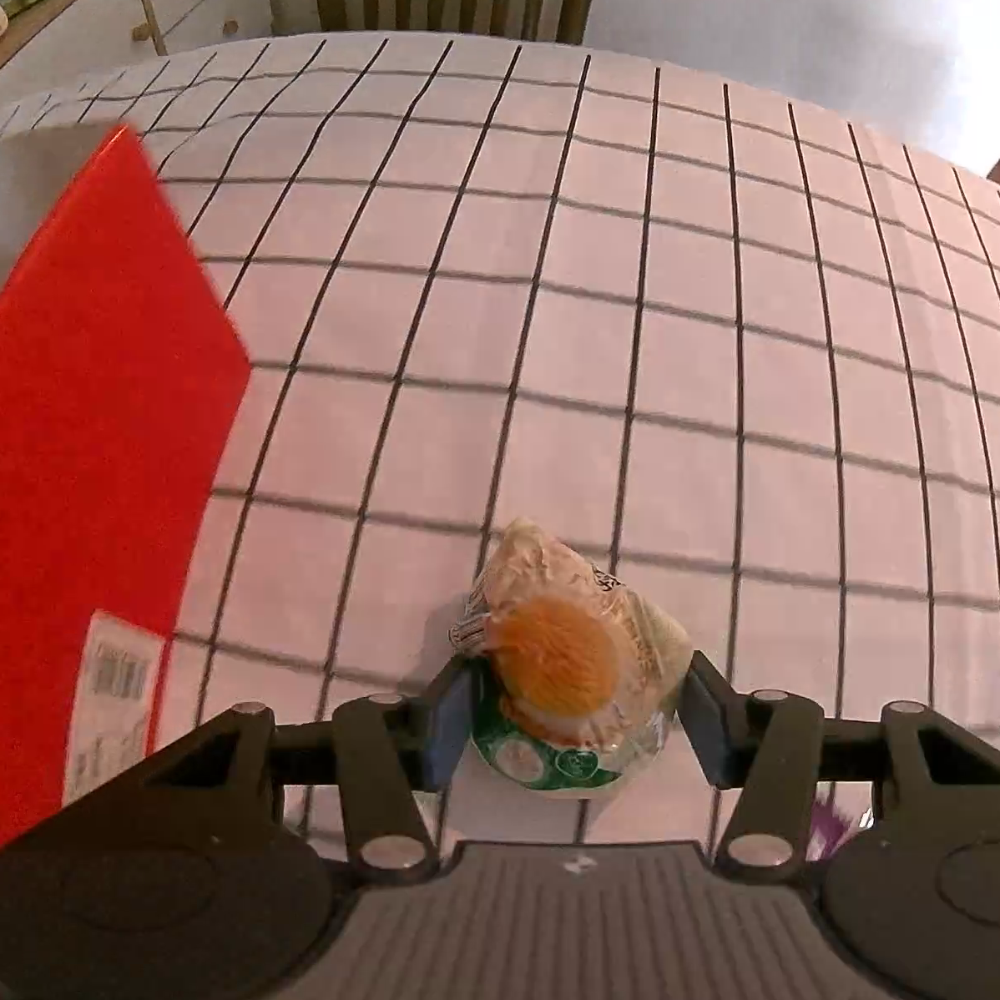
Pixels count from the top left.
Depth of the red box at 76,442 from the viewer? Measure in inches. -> 3.9 in.
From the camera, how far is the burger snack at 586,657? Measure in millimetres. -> 119 mm.
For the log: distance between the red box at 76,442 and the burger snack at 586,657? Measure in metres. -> 0.117 m.
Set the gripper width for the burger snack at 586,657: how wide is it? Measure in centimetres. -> 5.1 cm.
